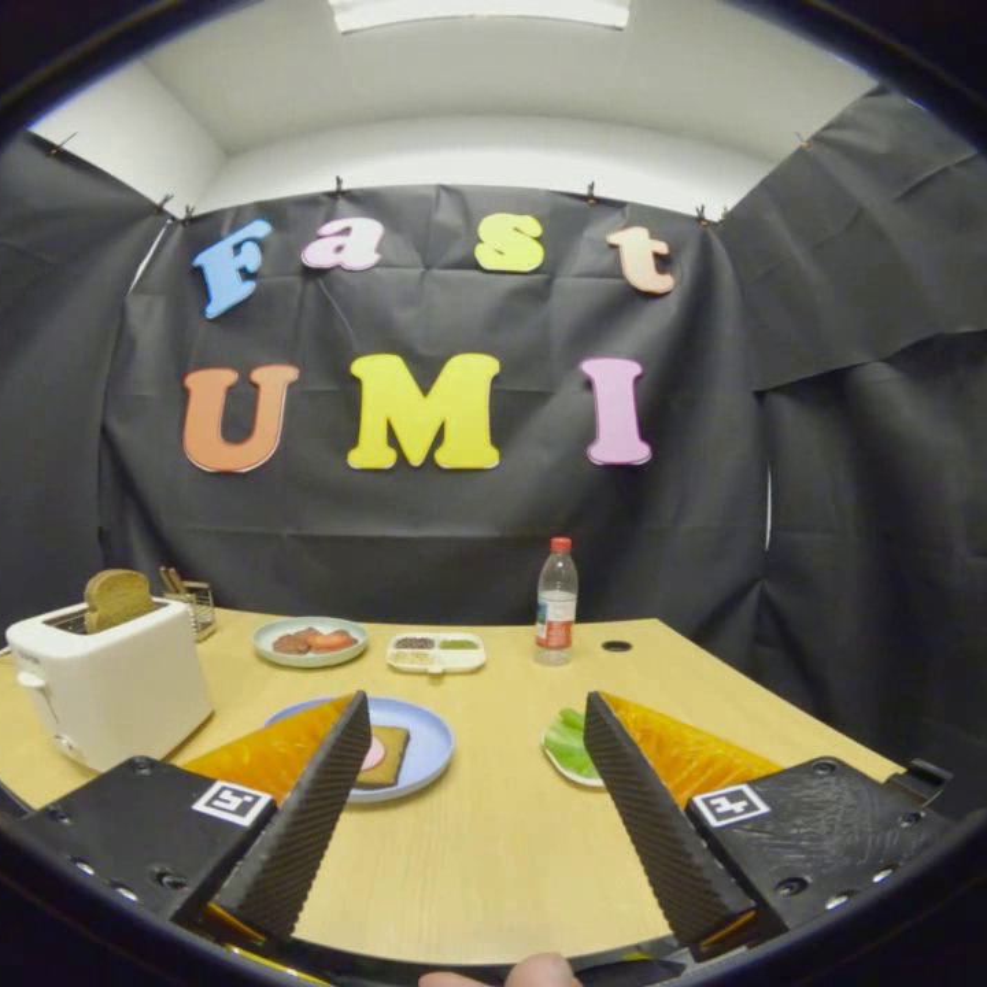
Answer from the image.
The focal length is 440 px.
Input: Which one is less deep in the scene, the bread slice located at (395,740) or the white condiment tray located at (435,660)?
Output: The bread slice.
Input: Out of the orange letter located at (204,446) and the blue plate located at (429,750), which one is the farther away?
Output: The orange letter.
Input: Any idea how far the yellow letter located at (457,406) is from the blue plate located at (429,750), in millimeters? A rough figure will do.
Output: 848 millimeters.
